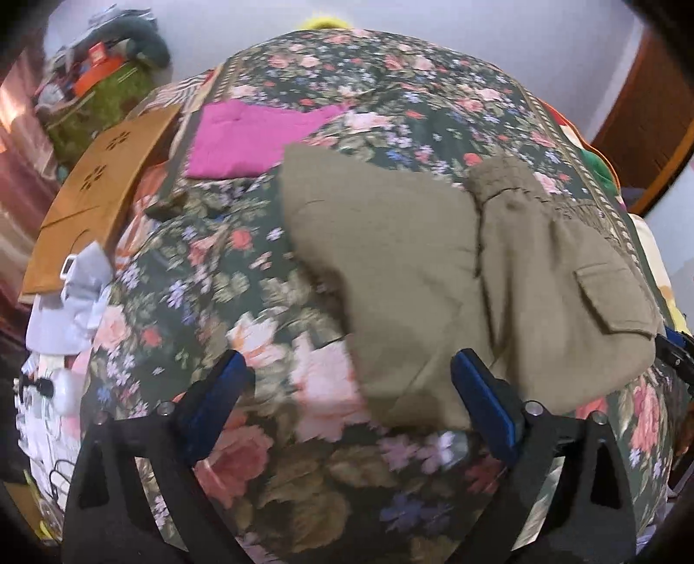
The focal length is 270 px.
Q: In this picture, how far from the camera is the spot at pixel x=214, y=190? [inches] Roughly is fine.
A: 11 in
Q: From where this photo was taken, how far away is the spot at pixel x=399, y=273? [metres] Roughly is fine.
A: 0.13 m
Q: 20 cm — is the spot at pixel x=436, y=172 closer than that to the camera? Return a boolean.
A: False
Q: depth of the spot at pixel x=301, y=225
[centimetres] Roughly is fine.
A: 14 cm
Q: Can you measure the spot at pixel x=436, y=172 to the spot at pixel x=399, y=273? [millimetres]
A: 167 mm
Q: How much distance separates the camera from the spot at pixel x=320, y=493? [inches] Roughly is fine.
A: 3 in
